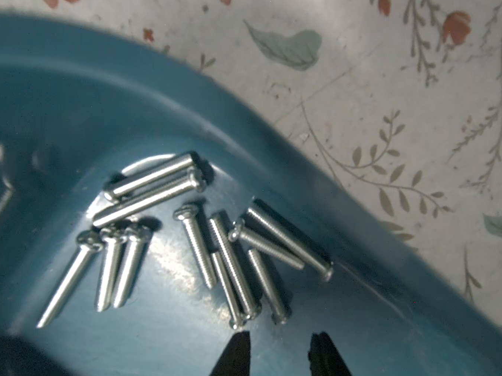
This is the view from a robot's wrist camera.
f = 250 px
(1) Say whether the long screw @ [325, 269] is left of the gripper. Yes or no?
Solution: no
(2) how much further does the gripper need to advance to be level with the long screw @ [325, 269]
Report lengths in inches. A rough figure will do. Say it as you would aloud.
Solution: one inch
